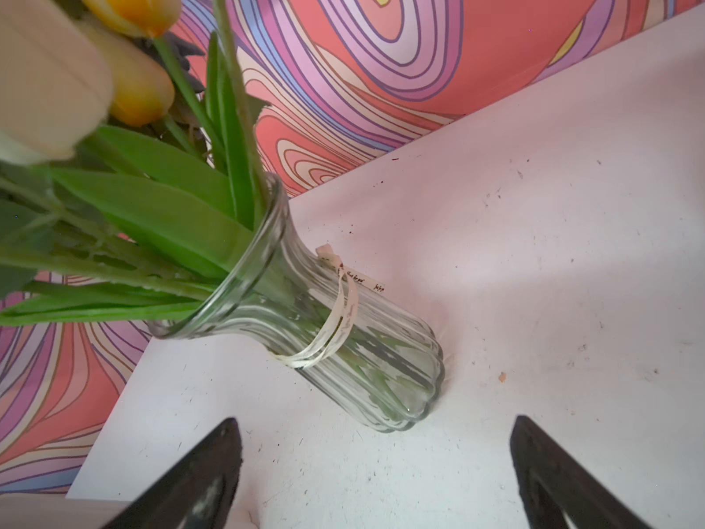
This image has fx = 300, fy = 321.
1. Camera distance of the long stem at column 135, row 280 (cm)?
12.9 cm.
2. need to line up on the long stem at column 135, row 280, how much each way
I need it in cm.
Left: 10.7 cm; up: 2.4 cm.
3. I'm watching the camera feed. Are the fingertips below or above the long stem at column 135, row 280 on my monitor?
Below.
